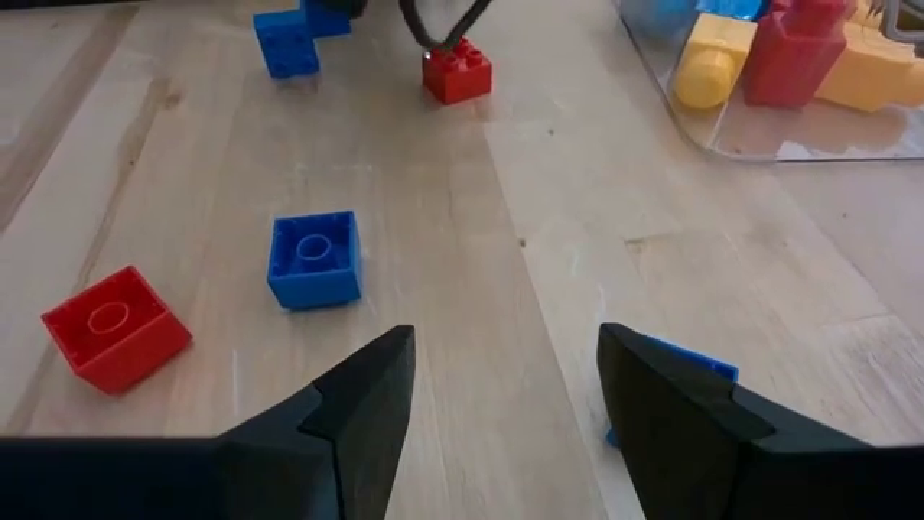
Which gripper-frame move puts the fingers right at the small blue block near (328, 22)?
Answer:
0.108 meters to the left, 0.099 meters up, 0.276 meters forward.
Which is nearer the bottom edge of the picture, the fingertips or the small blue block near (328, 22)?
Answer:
The fingertips.
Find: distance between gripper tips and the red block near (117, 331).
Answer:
0.139 meters.
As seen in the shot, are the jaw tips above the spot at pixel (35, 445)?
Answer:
Yes.
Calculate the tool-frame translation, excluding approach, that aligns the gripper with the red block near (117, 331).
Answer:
0.130 meters to the left, 0.023 meters down.
